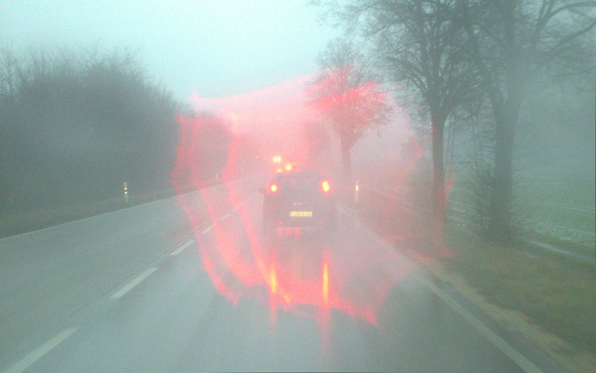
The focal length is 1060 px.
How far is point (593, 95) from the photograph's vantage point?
2306 cm

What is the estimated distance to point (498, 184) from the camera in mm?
27589

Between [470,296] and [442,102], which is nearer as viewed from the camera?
[470,296]

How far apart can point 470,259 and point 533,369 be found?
32.1 feet

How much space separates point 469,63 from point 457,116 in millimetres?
10551

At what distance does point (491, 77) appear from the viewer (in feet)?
89.6

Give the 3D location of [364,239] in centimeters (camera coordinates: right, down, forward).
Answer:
(144, 118, 2235)

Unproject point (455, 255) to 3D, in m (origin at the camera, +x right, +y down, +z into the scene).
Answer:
(2.79, 1.25, 18.52)

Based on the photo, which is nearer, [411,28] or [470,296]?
[470,296]

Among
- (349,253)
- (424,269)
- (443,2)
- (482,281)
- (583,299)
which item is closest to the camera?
(583,299)

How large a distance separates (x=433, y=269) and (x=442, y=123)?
909 inches

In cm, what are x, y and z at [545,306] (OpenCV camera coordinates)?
(273, 134, 1166)

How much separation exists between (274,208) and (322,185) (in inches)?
44.9

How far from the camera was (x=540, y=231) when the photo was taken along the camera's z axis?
27.0 m

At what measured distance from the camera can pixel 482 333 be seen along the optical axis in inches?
391

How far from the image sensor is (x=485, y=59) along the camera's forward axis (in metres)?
27.2

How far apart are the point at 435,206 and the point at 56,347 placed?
30740 mm

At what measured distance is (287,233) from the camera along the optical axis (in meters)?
22.4

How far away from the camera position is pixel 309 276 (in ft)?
73.6

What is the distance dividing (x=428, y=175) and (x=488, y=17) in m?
16.2

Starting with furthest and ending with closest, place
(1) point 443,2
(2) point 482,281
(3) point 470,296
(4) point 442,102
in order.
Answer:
(4) point 442,102 → (1) point 443,2 → (2) point 482,281 → (3) point 470,296

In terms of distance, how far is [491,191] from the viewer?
27316 mm

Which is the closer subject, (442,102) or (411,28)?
(411,28)
